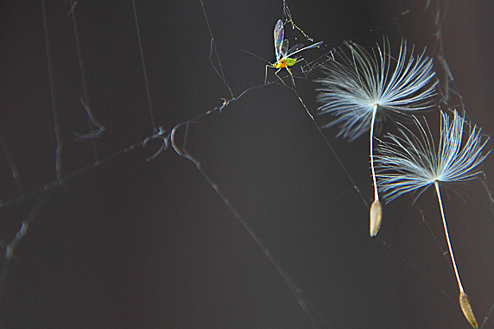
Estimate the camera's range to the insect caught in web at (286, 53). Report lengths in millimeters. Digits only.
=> 50
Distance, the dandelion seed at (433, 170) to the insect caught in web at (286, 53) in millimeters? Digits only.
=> 16
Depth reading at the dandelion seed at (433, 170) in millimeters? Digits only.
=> 53
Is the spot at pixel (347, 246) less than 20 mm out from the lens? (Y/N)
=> N
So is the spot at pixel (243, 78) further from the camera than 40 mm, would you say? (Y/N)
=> Y
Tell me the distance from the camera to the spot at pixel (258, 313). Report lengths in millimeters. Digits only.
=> 53
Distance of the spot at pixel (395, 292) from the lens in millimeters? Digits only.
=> 57
